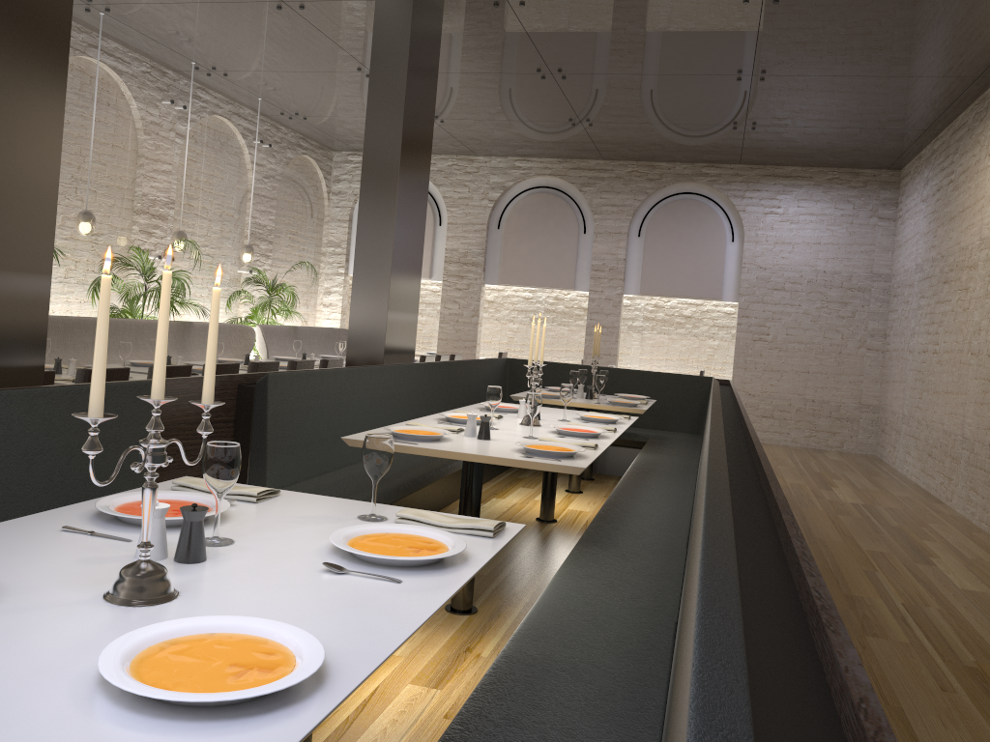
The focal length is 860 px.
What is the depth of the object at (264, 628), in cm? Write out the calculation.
Endpoints: (99, 658), (324, 658)
Physical size ≈ 33.5 cm
Size in the image = 324 - 99 = 225 px
Distance from the camera = focal length × physical size / size in the image = 860 × 33.5 / 225 = 128.0 cm
